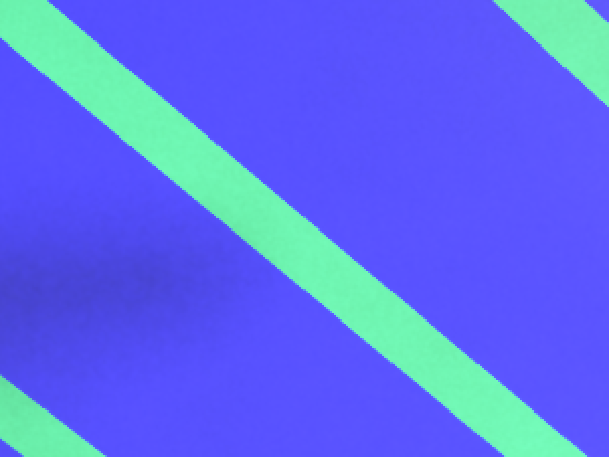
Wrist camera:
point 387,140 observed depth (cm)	22.8
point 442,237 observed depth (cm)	23.2
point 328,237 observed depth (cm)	23.4
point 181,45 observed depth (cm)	22.5
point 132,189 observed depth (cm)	23.3
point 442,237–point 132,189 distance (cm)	4.3
